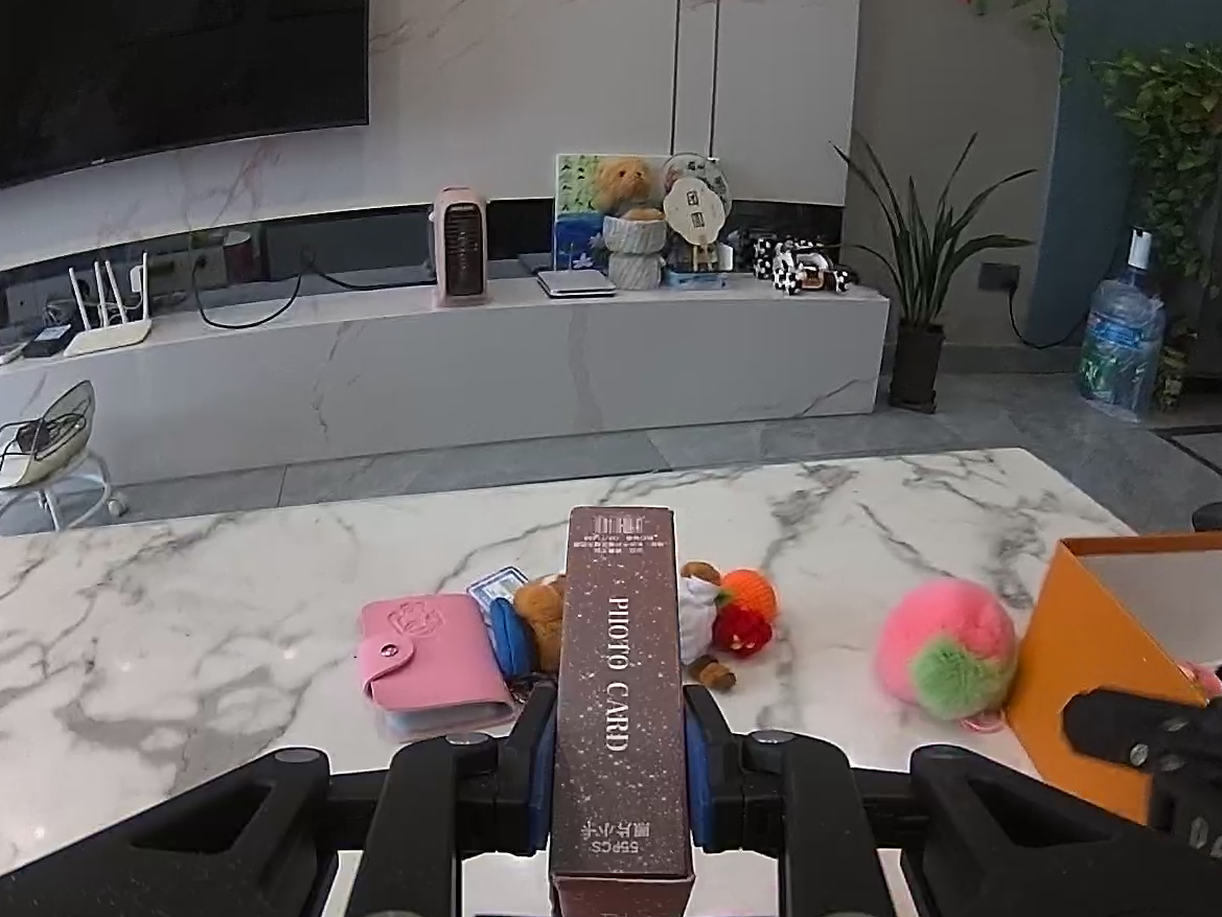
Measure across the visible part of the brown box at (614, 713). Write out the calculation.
Actual span ≈ 2.1 cm
Edges: (557, 713), (683, 713)
Span in the image = 683 - 557 = 126 px
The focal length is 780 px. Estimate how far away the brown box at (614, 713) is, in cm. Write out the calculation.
Distance = focal length * actual span / span in the image = 780 * 2.1 / 126 = 13.0 cm
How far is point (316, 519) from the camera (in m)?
0.60
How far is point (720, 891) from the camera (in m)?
0.33
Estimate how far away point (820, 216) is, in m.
1.92
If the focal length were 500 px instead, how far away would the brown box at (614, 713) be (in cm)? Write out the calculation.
Distance = focal length * actual span / span in the image = 500 * 2.1 / 126 = 8.3 cm
